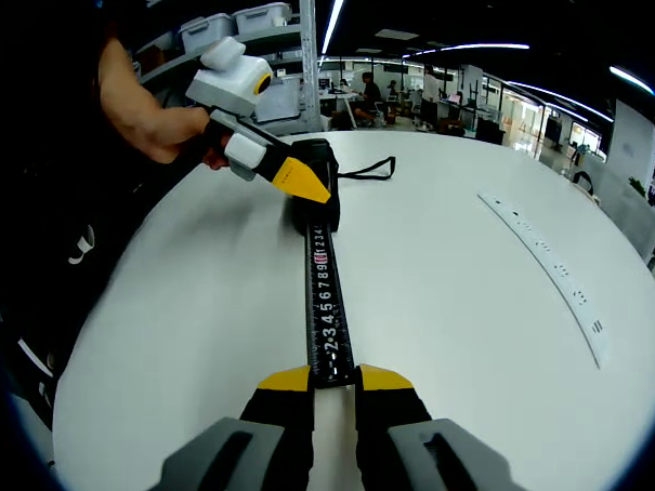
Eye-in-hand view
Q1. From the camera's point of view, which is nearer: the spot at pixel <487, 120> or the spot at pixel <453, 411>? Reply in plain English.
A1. It's the spot at pixel <453, 411>.

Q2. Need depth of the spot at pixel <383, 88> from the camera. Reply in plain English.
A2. 4.36 m, roughly.

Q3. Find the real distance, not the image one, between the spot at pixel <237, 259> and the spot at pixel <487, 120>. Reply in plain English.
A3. It comes to 5.00 m.

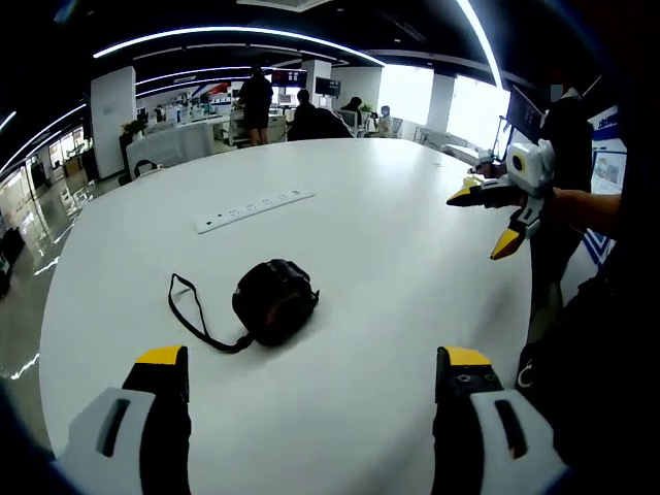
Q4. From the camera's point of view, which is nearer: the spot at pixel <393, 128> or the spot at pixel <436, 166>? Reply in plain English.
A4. It's the spot at pixel <436, 166>.

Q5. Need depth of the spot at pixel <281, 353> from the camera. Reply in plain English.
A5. 0.22 m, roughly.

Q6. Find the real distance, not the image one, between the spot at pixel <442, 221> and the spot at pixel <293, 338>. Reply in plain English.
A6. It comes to 0.48 m.

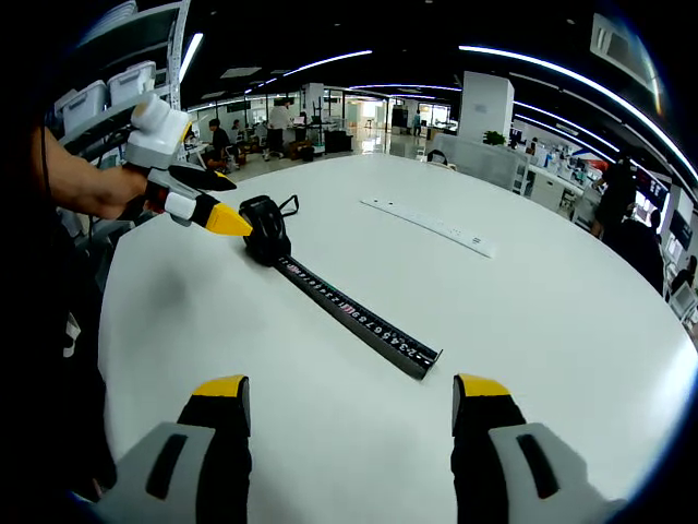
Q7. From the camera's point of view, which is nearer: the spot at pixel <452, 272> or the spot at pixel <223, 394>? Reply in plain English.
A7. It's the spot at pixel <223, 394>.

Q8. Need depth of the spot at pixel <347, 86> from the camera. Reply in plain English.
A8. 4.99 m, roughly.

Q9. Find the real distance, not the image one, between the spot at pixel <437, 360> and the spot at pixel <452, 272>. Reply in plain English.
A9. It comes to 0.15 m.

